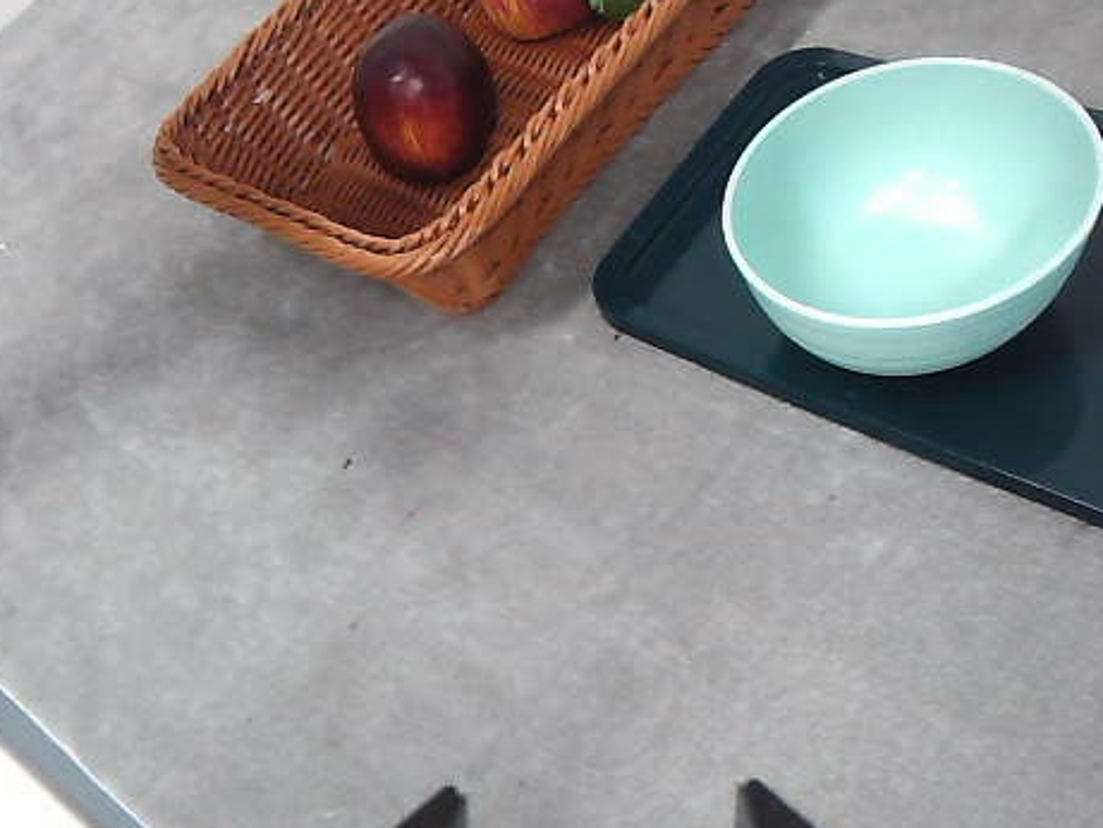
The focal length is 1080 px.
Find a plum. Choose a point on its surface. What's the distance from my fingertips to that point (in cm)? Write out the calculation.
Where the fingertips would meet: at (604, 820), depth ≈ 12.3 cm
Plum: at (427, 96), depth ≈ 45.8 cm
Forward = object depth - fingertip depth = 45.8 - 12.3 = 33.5 cm
Right of the fingertips ≈ -7.2 cm
Down from the fingertips ≈ -22.6 cm
Total distance = √(forward² + right² + down²) = √(33.5² + (-7.2)² + (-22.6)²) = 41.0 cm
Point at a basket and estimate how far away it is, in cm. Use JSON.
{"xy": [496, 218], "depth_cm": 41.2}
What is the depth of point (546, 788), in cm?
34.8
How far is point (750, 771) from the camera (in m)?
0.332
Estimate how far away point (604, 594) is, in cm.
37.8
